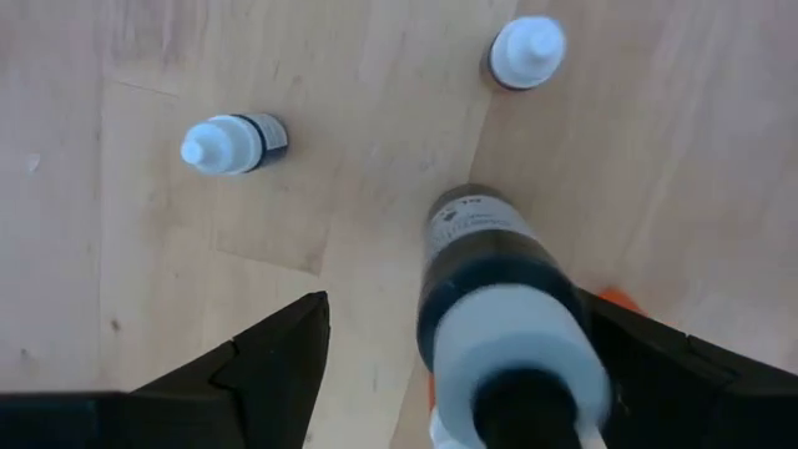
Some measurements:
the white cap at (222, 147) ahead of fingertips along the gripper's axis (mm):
14
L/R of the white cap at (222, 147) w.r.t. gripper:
left
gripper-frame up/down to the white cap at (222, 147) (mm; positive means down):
-39
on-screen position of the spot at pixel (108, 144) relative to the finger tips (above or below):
above
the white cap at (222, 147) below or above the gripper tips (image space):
above
